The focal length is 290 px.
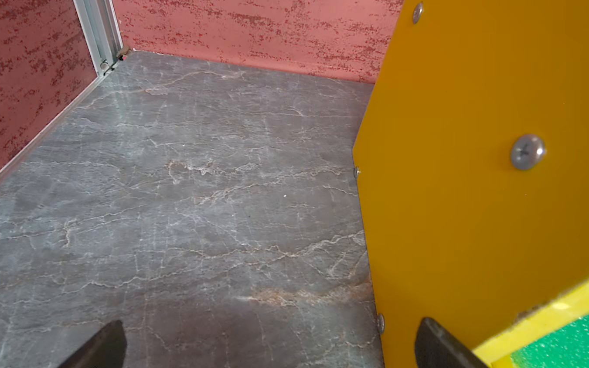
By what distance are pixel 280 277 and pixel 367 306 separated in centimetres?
6.0

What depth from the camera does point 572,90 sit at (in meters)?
0.086

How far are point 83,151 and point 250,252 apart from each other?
0.600ft

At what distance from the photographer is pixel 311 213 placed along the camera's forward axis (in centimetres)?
25.0

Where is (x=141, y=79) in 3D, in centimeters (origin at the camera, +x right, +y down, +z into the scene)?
(-19.2, -12.3, 34.8)

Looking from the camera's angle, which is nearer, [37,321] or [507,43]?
[507,43]

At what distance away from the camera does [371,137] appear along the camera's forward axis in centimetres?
25.2

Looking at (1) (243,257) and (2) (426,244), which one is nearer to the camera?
(2) (426,244)

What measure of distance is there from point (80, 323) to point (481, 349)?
0.203 meters

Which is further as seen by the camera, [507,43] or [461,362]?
[507,43]

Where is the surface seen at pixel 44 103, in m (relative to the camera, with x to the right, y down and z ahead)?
(-0.308, -0.093, 0.332)

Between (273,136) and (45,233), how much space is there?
0.683ft

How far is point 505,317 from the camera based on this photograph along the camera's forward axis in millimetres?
102

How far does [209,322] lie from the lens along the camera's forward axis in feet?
0.599

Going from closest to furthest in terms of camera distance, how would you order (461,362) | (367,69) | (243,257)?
1. (461,362)
2. (243,257)
3. (367,69)

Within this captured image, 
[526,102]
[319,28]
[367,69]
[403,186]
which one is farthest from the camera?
[367,69]

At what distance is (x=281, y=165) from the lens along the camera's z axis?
0.283m

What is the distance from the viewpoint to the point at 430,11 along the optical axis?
172 millimetres

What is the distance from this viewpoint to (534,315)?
0.093 meters

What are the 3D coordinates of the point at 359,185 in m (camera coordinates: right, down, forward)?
(0.057, 0.001, 0.272)

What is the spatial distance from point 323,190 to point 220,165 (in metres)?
0.097

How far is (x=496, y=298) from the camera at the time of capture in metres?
0.106

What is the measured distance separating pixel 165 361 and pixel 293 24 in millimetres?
381
